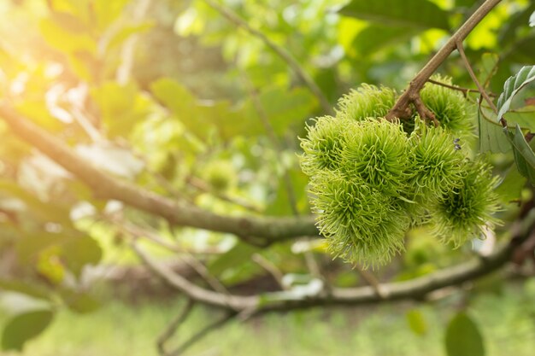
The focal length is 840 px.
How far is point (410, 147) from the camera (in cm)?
49.2
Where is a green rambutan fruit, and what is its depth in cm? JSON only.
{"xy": [357, 219], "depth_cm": 48.8}
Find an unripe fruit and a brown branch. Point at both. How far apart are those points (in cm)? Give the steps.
Unripe fruit: at (393, 176), depth ≈ 48.5 cm
Brown branch: at (474, 77), depth ≈ 46.0 cm
Gap in the image plane ≈ 6.7 cm
Depth gap = 48.5 − 46.0 = 2.5 cm
Distance = √(gap in the image plane² + depth gap²) = √(6.7² + 2.5²) = 7.2 cm
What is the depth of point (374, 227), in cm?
49.5
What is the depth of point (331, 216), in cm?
49.7
